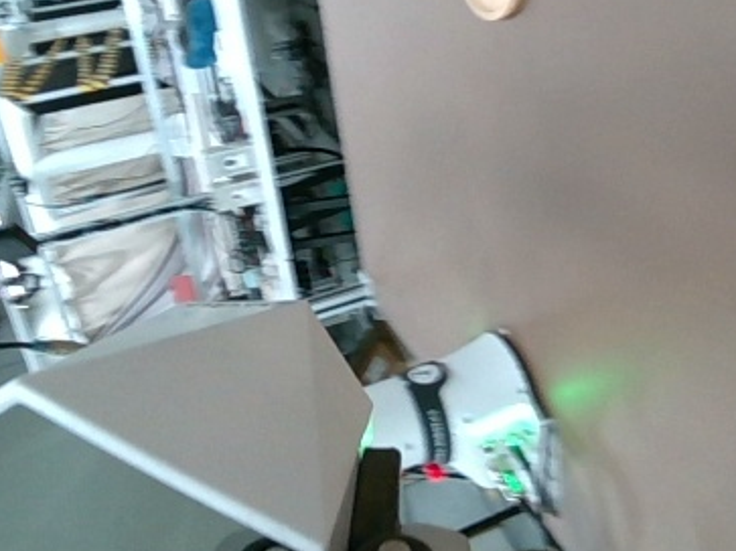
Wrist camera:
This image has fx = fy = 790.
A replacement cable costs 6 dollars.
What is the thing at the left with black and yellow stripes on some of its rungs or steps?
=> It looks like a white ladder or rack-like frame with striped markings.
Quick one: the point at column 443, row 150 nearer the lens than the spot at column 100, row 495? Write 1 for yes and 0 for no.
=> 0
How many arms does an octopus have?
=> An octopus has eight arms.
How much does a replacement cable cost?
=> 6 dollars
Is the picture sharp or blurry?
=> It is rather blurry, with soft edges throughout.
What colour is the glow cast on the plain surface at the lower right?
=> Green
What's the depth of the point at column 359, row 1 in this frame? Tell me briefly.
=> Depth: 124.9 cm.
